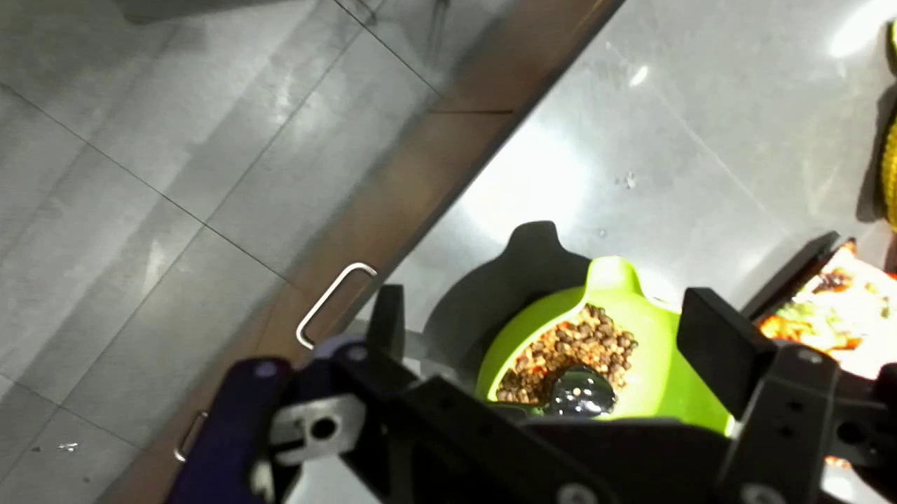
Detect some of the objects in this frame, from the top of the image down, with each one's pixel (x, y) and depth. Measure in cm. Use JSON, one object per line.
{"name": "green bowl", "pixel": [660, 382], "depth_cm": 43.7}
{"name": "black ladle", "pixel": [580, 391], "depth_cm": 40.8}

